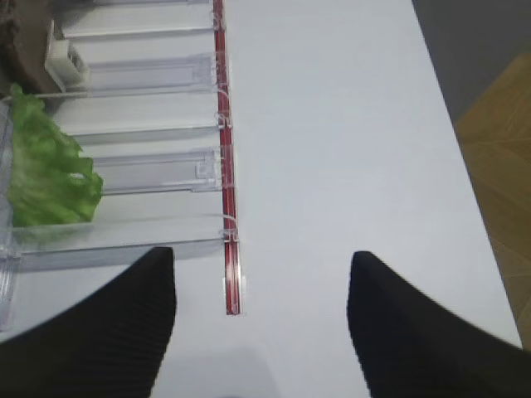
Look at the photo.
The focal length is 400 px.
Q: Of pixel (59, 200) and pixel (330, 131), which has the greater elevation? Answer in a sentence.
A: Pixel (59, 200) is higher.
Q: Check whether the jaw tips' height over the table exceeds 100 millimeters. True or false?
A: True
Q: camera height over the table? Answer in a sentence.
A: It's 306 millimeters up.
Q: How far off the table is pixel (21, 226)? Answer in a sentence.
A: It's 21 millimeters up.
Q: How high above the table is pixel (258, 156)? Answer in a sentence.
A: It's 0 millimeters up.
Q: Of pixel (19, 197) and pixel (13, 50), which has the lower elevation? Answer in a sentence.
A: Pixel (19, 197) is lower.
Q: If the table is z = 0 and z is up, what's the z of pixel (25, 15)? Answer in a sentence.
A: It's 77 millimeters up.
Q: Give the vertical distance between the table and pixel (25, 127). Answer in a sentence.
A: It's 84 millimeters up.
